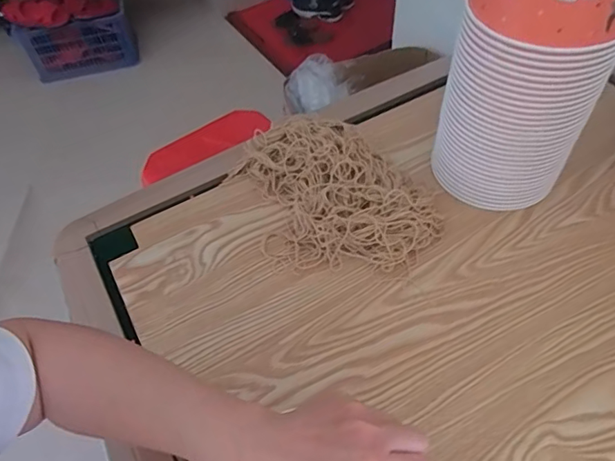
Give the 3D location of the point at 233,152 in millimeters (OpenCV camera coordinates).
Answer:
(-109, -115, 721)

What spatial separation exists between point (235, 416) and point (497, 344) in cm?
32.1

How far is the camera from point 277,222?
637mm

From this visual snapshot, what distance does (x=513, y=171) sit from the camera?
587mm

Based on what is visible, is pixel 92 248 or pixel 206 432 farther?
pixel 92 248

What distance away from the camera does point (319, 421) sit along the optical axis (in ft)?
1.026

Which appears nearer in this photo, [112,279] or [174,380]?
[174,380]

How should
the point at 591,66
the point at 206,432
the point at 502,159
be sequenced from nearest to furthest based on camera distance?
the point at 206,432, the point at 591,66, the point at 502,159

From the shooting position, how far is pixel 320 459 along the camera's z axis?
0.293 metres

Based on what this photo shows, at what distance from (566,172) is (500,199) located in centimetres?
11.9

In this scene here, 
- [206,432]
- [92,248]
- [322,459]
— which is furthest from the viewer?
[92,248]

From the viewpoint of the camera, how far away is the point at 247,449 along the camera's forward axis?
31.1cm

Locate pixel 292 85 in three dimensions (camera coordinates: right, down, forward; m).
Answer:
(-0.034, -0.336, 1.129)

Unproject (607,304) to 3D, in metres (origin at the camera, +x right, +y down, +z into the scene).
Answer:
(0.333, 0.083, 0.544)

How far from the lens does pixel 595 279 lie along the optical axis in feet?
1.842

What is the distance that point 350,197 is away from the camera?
1.990 ft

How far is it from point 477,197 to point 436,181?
0.195 feet

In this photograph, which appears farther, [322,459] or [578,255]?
[578,255]

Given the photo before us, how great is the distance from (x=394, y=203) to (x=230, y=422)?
34.7 cm

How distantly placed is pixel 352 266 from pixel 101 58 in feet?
6.788

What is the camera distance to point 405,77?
0.831 meters

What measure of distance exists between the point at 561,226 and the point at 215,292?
435 millimetres

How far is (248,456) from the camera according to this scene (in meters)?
0.309
